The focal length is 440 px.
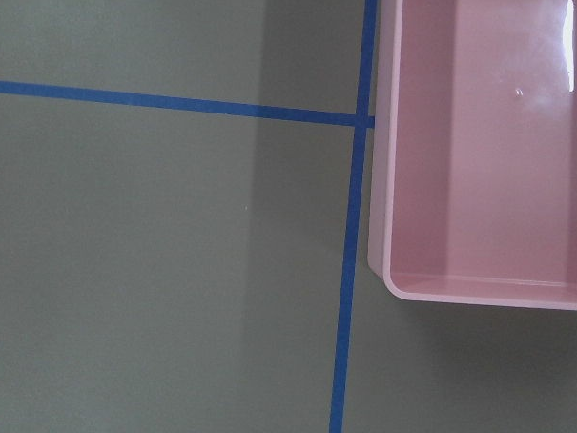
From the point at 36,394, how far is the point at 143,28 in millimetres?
299

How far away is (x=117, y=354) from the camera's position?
34.3 centimetres

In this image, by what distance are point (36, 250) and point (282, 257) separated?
0.630ft

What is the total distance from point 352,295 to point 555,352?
16.7 centimetres

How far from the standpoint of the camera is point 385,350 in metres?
0.345

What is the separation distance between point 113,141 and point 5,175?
89 millimetres

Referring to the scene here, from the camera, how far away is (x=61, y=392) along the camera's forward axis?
34.1 cm

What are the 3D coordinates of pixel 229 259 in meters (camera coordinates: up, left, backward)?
(-0.034, 0.046, -0.349)

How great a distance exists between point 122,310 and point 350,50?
275 mm

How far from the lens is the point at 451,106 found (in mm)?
356

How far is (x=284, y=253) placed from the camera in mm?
349

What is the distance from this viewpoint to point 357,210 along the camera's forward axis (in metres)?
0.352

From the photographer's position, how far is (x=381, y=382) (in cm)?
34.3

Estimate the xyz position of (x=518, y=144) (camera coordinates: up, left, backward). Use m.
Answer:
(0.058, -0.184, -0.354)

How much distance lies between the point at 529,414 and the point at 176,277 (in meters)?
0.297

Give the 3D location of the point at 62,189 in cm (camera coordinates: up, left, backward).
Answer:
(2.1, 17.8, -35.1)

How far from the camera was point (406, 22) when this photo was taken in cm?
36.1

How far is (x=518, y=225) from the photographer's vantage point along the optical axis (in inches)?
13.77
